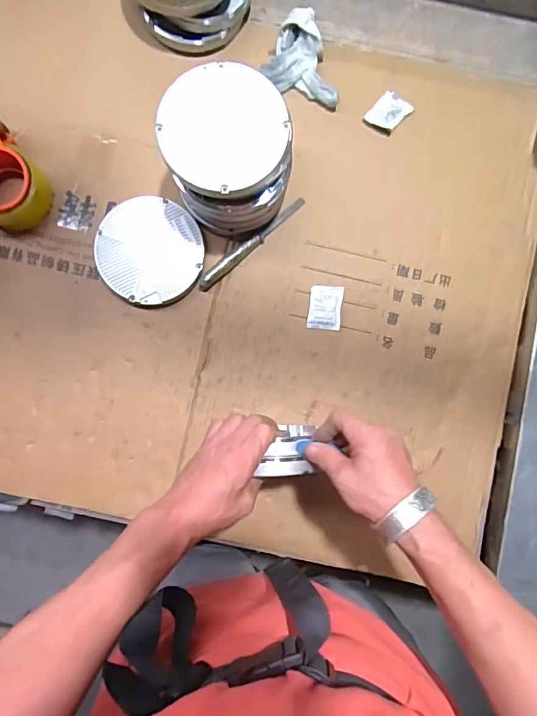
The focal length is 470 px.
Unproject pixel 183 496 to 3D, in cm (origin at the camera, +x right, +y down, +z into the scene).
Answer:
(-7.8, 12.8, 43.1)

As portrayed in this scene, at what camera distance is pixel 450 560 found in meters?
0.37

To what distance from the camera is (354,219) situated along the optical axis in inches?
24.52

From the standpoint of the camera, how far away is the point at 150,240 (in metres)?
0.59

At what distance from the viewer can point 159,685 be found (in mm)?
340

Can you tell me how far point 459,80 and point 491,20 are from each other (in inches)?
3.51

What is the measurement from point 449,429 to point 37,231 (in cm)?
59.7

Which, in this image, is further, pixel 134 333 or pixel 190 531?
pixel 134 333

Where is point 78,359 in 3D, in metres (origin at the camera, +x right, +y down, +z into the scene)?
(-0.244, 0.002, 0.597)

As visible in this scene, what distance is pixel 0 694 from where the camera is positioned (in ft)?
0.99

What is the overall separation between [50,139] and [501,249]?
0.62 metres

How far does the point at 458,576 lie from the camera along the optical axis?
1.211 feet

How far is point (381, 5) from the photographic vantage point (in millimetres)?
639

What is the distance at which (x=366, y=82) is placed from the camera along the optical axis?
2.047ft

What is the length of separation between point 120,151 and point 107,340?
0.25 metres

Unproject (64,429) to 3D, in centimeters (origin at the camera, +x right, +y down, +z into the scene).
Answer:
(-26.0, 9.1, 59.3)

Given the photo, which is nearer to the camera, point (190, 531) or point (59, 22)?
point (190, 531)

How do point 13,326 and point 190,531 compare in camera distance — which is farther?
point 13,326

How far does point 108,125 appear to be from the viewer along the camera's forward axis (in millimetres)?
621

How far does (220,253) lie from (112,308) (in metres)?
0.16

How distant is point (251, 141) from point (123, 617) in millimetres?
460
